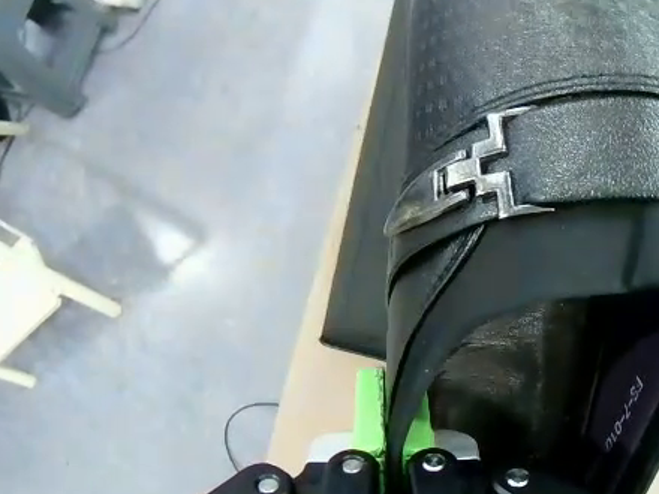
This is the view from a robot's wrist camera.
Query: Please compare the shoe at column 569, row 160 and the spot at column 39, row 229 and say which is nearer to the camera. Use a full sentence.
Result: Of the shoe at column 569, row 160 and the spot at column 39, row 229, the lower depth value goes to the shoe at column 569, row 160.
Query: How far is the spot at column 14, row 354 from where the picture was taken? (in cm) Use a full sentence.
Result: The spot at column 14, row 354 has a depth from the camera of 140.7 centimeters.
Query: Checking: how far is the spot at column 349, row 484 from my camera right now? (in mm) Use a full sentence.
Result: Looking through the camera, the spot at column 349, row 484 is about 99 millimeters away.
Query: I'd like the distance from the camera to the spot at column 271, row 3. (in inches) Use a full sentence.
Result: The distance between the lens and the spot at column 271, row 3 is 54.3 inches.
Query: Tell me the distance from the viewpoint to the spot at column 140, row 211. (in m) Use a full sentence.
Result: The camera is separated from the spot at column 140, row 211 by 1.372 meters.
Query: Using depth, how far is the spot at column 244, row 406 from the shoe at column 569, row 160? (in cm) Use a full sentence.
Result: Between the spot at column 244, row 406 and the shoe at column 569, row 160, the distance is 126.4 centimeters.
